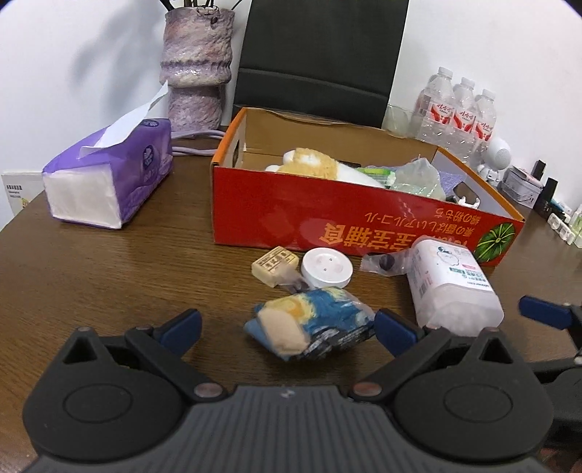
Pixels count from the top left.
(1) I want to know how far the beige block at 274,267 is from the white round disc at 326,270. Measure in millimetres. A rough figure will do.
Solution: Approx. 41 mm.
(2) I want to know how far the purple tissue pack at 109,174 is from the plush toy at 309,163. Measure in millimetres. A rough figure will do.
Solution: Approx. 182 mm.
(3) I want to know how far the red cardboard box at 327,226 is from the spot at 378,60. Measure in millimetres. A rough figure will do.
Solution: Approx. 340 mm.
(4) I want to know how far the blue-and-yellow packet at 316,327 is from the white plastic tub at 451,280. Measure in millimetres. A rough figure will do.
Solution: Approx. 108 mm.
